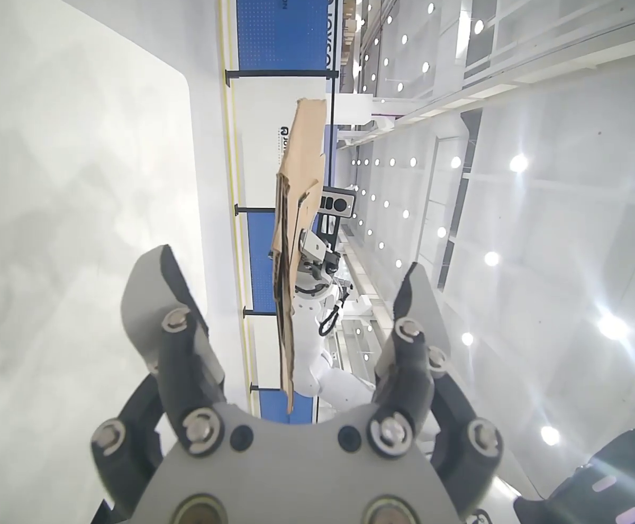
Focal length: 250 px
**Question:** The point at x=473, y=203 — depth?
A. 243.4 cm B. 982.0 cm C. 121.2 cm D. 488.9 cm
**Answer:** D

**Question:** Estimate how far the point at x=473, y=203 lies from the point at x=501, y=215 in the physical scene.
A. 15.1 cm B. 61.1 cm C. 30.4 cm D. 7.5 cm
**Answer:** B

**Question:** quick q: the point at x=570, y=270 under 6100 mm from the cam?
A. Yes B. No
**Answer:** A

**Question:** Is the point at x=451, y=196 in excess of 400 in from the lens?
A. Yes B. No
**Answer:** B

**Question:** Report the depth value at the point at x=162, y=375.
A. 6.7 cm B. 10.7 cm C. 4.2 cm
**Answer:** A

